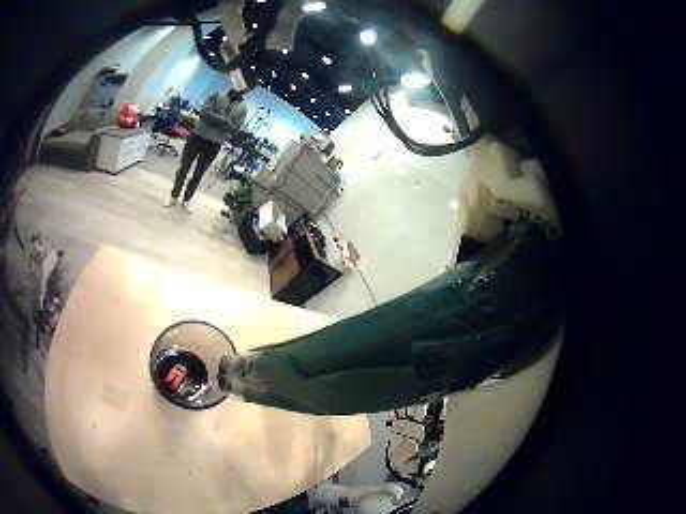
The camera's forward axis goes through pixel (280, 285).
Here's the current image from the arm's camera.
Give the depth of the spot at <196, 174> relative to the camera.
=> 1.41 m
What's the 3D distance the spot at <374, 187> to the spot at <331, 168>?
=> 0.64 m
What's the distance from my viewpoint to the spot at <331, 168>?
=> 1.78 m
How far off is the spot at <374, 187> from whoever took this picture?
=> 1.55 m
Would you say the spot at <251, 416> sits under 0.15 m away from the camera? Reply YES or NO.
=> NO
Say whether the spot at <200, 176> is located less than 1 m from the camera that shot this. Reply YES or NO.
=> NO
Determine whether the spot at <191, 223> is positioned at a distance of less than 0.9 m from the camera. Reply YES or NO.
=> NO
